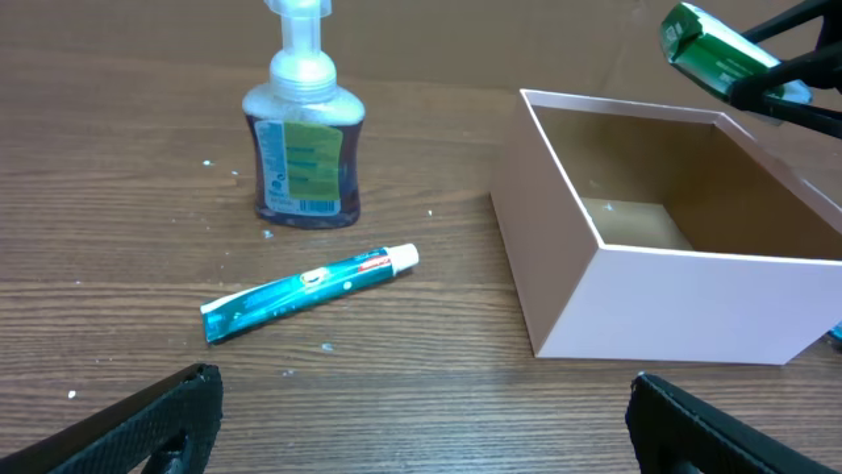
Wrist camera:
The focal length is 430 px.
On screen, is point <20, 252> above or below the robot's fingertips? above
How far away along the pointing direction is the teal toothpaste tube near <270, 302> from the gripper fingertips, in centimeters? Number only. 15.4
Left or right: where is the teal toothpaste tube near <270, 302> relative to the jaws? left
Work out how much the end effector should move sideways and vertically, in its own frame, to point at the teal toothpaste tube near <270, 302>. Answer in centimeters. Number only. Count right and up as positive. -9.6, -8.3
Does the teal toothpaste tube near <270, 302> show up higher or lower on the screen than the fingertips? higher
